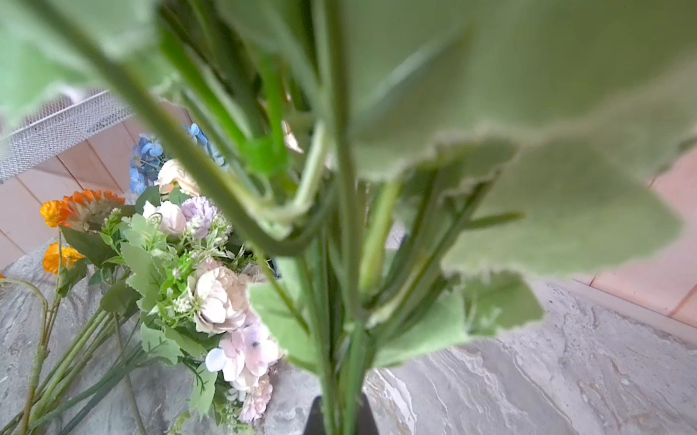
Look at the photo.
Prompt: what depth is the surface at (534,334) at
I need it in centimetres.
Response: ~33.4 centimetres

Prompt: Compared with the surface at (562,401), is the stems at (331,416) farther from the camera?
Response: no

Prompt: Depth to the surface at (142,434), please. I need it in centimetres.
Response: ~29.6 centimetres

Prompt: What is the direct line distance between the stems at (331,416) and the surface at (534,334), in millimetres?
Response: ~332 millimetres

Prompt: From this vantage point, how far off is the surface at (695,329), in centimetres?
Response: ~33.5 centimetres

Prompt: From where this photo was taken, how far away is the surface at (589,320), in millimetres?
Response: ~338 millimetres

